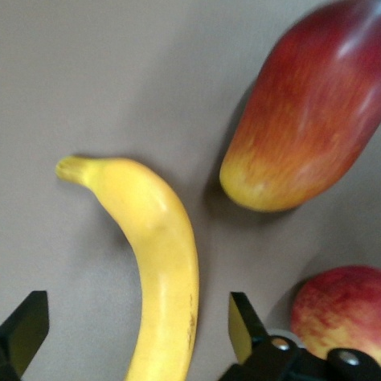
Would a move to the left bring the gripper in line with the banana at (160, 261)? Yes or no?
no
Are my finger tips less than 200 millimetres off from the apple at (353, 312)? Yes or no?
yes
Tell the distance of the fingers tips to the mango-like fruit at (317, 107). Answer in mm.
132 millimetres
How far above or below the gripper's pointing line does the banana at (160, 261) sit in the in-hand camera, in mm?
up: 21 millimetres
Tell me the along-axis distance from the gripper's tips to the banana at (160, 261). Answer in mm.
15 millimetres
